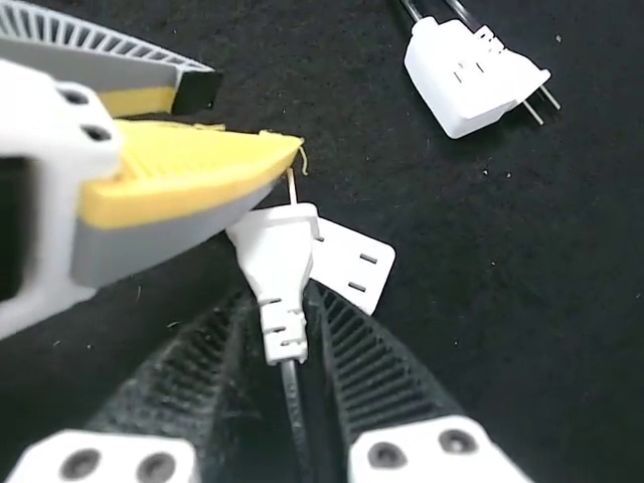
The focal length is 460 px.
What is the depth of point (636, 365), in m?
0.18
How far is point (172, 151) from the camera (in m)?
0.08
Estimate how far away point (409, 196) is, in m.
0.20
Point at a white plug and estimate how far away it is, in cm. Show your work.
Position in the image: (468, 77)
Endpoints: (413, 82), (533, 62)
Size in pixels = √((533 - 413)² + (82 - 62)²) = 122 px
Actual size ≈ 5.1 cm
Depth = focal length × actual size / size in pixels = 460 × 5.1 / 122 = 19.2 cm
